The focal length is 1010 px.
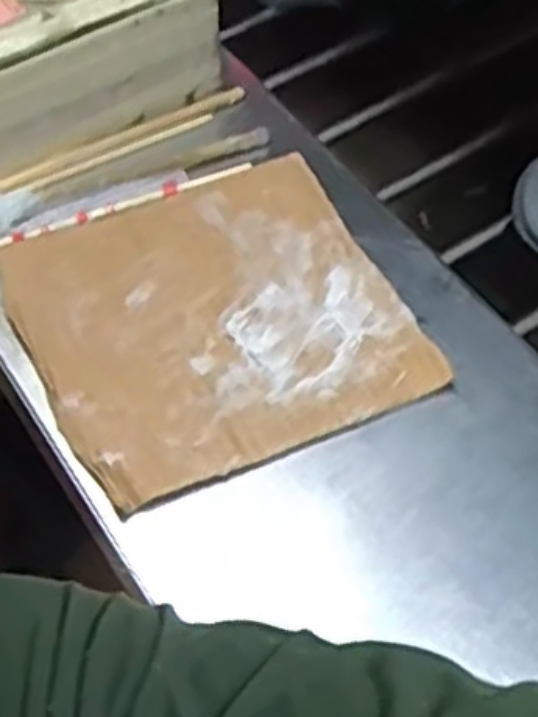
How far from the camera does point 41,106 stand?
1.862 ft

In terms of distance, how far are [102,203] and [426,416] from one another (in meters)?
0.223

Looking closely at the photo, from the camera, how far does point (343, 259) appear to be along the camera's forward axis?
564 mm

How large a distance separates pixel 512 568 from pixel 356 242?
0.196m

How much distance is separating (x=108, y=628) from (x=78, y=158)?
1.155ft

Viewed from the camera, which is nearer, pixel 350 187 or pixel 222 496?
pixel 222 496

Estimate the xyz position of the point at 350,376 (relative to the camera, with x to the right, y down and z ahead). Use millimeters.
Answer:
(41, 9, 523)

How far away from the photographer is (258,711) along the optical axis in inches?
11.68

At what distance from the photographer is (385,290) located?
1.808ft

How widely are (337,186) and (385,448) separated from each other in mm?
177

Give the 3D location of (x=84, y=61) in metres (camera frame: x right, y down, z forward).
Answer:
(-0.105, -0.169, 0.563)

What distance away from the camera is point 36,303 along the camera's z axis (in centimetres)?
53.6

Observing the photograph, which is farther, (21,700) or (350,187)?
(350,187)

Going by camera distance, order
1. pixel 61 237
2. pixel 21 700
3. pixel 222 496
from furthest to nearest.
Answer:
pixel 61 237
pixel 222 496
pixel 21 700

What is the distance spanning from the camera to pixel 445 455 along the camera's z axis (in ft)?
1.663

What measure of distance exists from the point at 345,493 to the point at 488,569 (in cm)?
7.3

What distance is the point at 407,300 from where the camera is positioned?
22.00 inches

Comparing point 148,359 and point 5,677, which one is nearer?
point 5,677

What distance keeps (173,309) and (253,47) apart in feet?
0.945

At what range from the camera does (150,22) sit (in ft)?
1.885

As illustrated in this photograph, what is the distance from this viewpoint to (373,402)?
20.37 inches

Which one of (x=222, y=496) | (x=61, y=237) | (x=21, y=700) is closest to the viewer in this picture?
(x=21, y=700)

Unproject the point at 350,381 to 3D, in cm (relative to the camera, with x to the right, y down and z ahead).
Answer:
(4.1, 1.1, 52.2)
